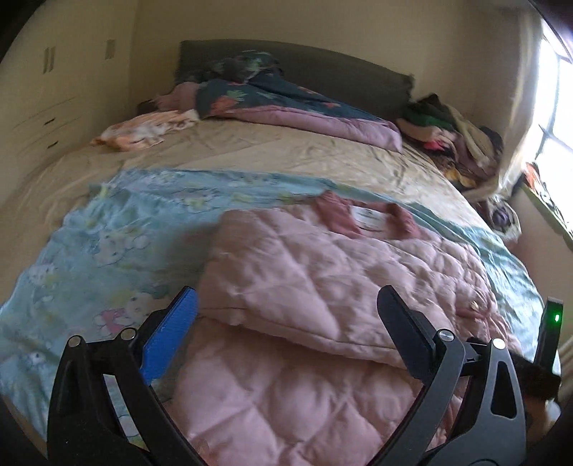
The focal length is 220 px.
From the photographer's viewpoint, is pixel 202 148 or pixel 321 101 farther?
pixel 321 101

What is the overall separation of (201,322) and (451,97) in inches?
109.90

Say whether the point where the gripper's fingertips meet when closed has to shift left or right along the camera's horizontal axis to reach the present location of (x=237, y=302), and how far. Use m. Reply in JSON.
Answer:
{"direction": "left", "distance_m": 0.043}

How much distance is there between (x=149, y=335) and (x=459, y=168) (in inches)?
77.99

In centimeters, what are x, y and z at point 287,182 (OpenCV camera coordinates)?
(0.4, -11.0, 52.9)

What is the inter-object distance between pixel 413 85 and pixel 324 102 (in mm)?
1167

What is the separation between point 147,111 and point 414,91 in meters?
2.530

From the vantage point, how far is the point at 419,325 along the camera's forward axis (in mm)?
71

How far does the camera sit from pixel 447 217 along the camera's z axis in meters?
0.611

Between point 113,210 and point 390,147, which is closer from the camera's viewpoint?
point 113,210

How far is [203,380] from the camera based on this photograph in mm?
158

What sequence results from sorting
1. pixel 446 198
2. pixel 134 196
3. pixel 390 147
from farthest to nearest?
pixel 390 147 → pixel 446 198 → pixel 134 196

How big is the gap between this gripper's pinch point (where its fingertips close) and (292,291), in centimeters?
6.9

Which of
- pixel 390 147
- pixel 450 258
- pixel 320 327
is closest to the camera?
pixel 320 327

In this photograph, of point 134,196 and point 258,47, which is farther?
point 258,47

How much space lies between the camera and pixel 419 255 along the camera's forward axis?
32.8cm

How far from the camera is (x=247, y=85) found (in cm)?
110.1

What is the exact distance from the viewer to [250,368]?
181mm

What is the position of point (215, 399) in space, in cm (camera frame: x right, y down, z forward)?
(-6.2, 15.2, 14.5)

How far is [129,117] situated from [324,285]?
2.812 metres

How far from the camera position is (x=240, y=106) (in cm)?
101.7

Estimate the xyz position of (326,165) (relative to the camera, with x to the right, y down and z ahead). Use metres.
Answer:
(0.139, -0.217, 0.727)

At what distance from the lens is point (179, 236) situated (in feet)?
1.130

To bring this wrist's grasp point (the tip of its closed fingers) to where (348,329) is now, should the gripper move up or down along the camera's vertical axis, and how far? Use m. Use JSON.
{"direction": "down", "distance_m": 0.058}

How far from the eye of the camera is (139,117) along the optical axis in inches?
31.67

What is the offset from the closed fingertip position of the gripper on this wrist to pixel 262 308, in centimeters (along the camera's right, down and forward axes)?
(-2.0, 3.3, 4.9)

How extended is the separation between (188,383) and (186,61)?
2.185 m
